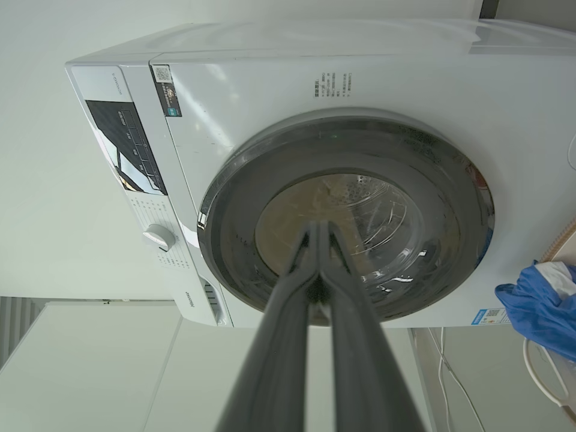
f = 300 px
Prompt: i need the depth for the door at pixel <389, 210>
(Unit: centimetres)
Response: 54.5 cm from the camera.

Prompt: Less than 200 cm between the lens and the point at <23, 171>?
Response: Yes

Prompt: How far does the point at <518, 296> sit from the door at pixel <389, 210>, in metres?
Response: 0.271 m or so.

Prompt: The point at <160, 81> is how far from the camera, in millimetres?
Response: 391 mm, roughly.

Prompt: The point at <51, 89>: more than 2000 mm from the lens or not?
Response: No

